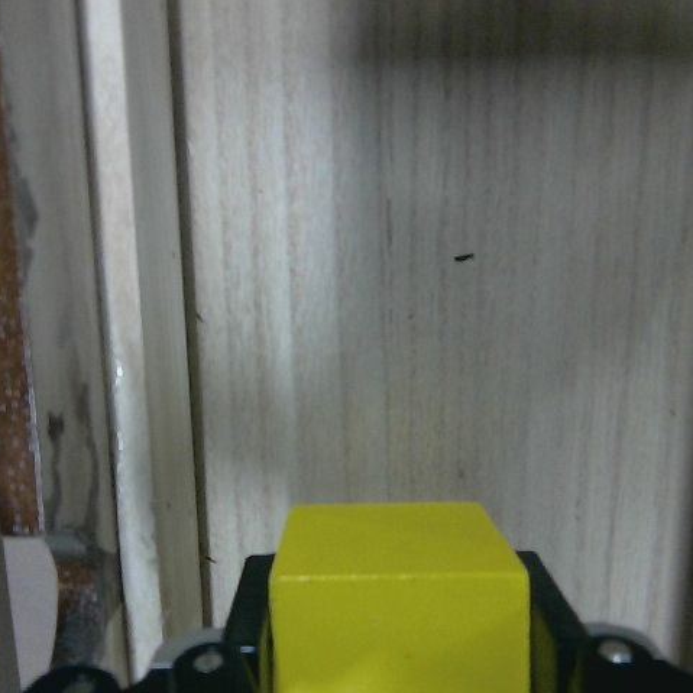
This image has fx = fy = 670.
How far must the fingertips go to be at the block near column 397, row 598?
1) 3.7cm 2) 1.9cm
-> 1
